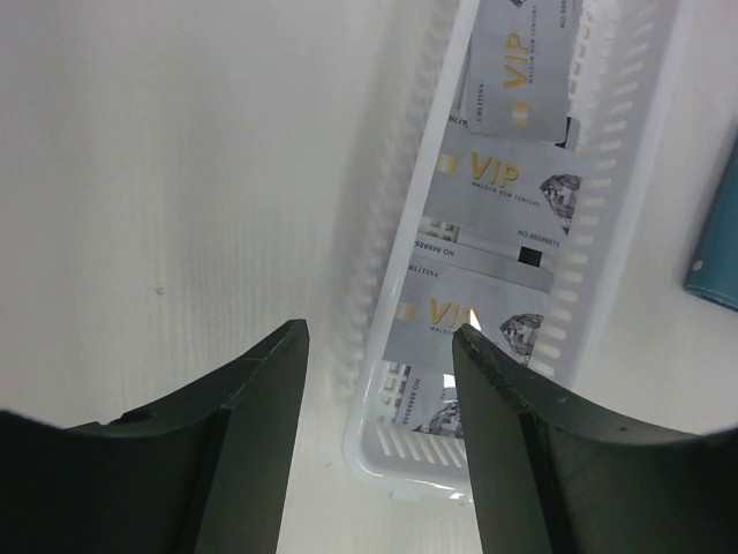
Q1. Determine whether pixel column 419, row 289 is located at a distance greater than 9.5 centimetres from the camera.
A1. yes

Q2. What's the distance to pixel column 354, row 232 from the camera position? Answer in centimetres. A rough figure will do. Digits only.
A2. 22

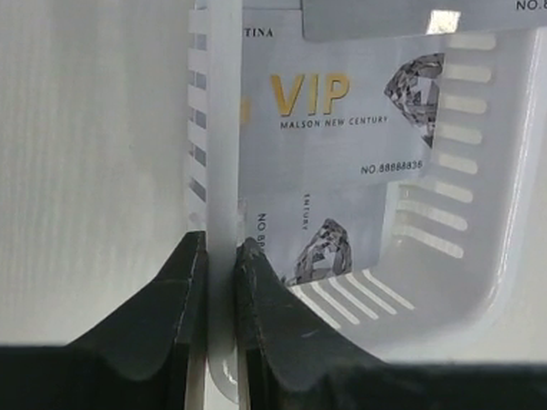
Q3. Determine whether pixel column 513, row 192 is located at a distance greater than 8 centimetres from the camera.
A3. yes

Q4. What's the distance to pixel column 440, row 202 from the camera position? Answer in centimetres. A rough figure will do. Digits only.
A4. 19

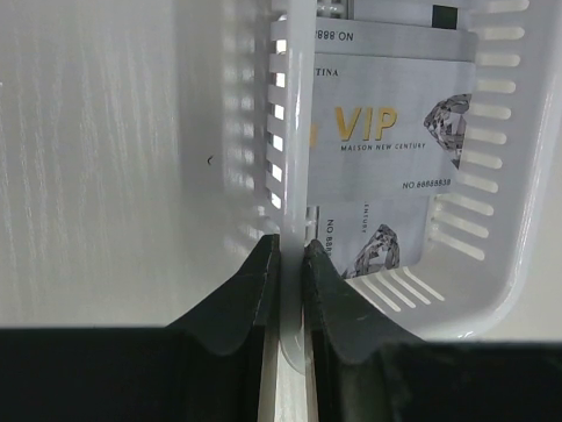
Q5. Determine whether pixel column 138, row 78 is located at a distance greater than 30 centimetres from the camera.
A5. no

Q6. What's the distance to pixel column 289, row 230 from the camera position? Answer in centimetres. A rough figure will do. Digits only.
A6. 13

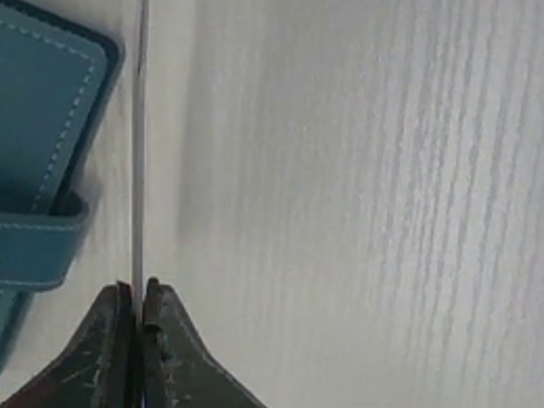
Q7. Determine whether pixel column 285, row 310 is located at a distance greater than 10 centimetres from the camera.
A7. yes

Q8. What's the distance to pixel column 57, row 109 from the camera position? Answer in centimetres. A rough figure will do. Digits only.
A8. 19

